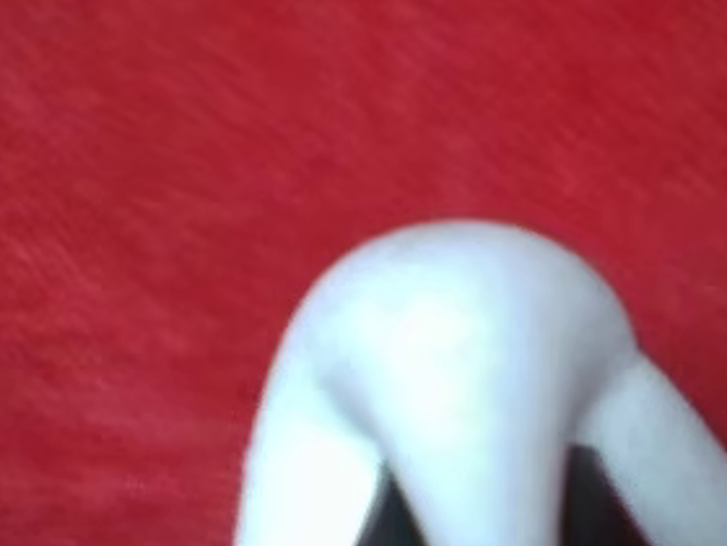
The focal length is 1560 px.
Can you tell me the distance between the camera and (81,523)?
238 mm

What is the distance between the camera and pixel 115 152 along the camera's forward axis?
219 mm

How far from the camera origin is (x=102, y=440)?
23.3 cm

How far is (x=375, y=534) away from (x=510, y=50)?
12.2 centimetres

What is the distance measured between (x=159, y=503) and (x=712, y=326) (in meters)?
0.09

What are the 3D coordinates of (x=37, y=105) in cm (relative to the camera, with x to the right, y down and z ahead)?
(-4.5, -2.3, 21.7)

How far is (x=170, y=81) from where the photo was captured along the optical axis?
21.6 cm

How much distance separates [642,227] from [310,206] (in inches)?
1.86

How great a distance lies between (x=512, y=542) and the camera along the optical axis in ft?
0.33

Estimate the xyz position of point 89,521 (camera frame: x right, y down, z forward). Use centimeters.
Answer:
(-4.0, 3.7, 23.7)

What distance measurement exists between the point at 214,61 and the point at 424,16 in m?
0.03

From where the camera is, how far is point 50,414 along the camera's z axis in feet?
0.76

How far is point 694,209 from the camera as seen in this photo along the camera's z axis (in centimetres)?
22.0

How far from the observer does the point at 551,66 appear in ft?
0.70

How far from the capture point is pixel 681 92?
215 mm

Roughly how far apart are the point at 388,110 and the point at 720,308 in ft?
0.18

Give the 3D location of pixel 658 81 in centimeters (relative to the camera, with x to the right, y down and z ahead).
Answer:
(4.1, -2.6, 21.5)
